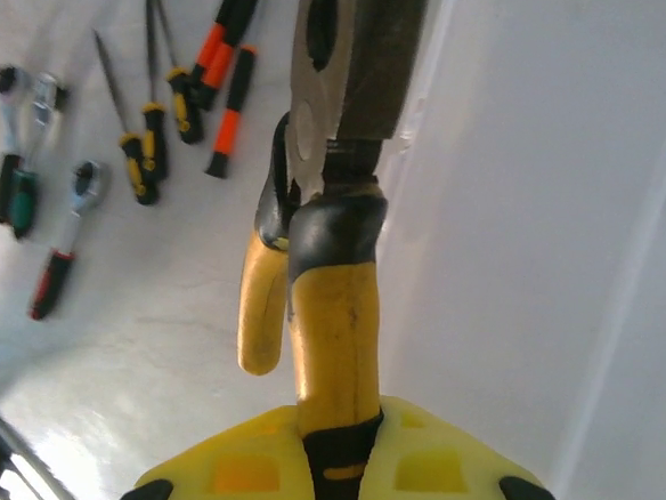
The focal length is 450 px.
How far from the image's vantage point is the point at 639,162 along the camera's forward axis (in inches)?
8.98

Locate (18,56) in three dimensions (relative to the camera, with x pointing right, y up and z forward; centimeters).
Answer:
(-30.5, 18.7, 43.0)

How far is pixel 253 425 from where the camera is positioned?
0.08m

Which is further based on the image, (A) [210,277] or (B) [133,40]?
(B) [133,40]

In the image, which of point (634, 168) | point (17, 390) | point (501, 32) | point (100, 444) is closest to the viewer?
point (634, 168)

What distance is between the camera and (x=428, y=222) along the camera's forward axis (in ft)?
0.88

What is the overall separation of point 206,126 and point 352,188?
0.981 ft

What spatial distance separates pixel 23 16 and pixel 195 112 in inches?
9.88

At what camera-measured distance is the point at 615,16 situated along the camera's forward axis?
0.770ft

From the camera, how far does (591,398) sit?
0.23 meters

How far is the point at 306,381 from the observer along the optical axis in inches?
2.89

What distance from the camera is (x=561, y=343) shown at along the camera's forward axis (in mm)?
237

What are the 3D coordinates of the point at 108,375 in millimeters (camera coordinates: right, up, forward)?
(-186, -104, 364)

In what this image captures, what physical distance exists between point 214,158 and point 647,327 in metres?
0.28

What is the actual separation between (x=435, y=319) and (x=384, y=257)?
0.05m

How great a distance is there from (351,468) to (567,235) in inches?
8.50

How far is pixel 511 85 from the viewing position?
25.4 cm

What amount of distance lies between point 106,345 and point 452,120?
0.32m

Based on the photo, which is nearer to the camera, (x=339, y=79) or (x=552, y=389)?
(x=339, y=79)

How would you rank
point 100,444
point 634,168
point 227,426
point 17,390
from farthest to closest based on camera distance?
point 17,390
point 100,444
point 227,426
point 634,168

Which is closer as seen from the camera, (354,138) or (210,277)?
(354,138)

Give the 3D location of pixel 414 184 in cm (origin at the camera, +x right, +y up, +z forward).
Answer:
(4.9, 4.0, 27.4)

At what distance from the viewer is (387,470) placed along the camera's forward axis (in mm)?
65
